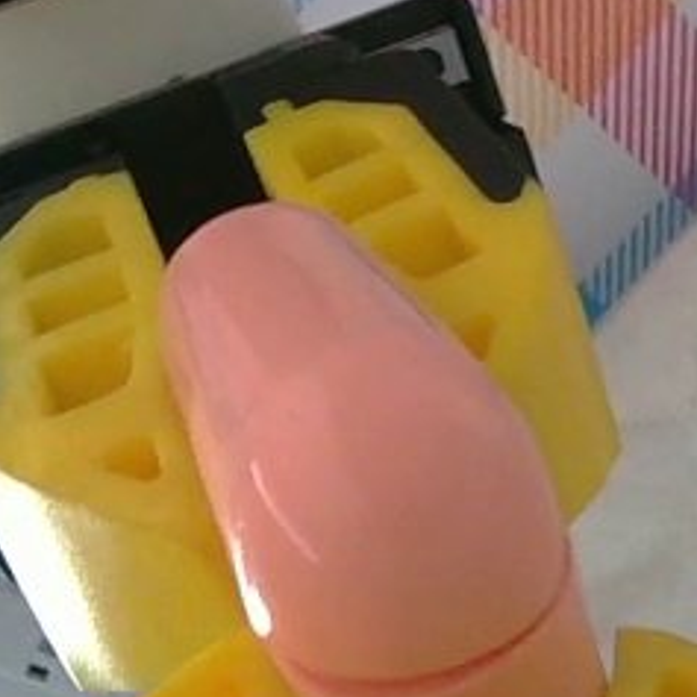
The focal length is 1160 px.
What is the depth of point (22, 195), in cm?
15.2
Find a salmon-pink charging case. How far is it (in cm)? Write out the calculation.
Location: (377, 480)
Opposite edges: (246, 601), (553, 499)
Apparent size = √((553 − 246)² + (601 − 499)²) = 324 px
True size ≈ 2.1 cm
Distance from the camera = focal length × true size / apparent size = 1160 × 2.1 / 324 = 7.5 cm
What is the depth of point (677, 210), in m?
0.783
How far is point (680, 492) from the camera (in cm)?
56.3
